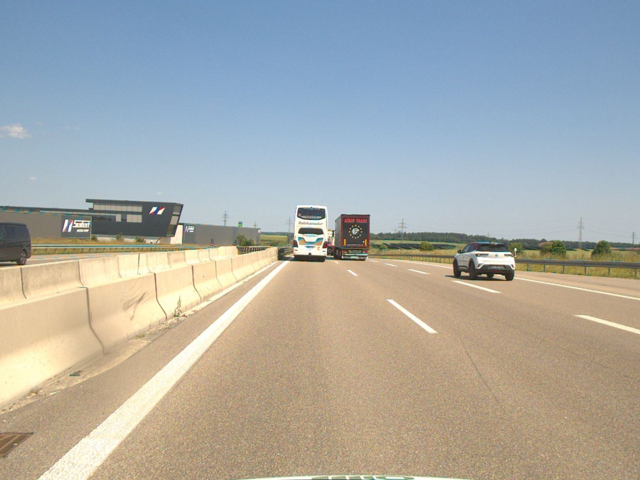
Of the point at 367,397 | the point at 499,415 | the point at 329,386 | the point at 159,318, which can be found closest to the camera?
the point at 499,415

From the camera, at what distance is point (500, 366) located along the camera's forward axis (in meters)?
7.92

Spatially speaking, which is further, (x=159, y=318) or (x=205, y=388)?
(x=159, y=318)

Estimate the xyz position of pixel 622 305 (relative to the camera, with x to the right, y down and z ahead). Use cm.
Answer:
(759, 155, 1611)

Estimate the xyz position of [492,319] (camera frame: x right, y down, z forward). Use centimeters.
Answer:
(341, 150, 1272)

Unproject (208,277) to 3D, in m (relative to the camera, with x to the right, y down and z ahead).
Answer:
(-2.97, 0.93, 17.21)

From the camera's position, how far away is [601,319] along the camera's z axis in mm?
13002

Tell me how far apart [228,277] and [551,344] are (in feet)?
42.4

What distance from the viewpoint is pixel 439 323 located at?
1207cm

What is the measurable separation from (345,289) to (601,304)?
24.2 feet

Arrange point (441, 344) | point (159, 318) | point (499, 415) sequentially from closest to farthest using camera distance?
point (499, 415) < point (441, 344) < point (159, 318)

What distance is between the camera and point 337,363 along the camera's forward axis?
804 cm

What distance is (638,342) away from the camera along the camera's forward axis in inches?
394

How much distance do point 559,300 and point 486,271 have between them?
28.1 feet

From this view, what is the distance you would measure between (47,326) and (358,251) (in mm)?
50225

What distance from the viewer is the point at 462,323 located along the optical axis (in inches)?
476

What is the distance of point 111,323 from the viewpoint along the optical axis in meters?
9.08

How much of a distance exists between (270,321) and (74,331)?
473cm

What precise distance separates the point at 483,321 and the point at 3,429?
9.18m

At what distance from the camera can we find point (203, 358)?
27.1ft

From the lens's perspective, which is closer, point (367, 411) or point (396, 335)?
point (367, 411)

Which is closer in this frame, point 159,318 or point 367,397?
point 367,397

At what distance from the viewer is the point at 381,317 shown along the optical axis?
13.0 m
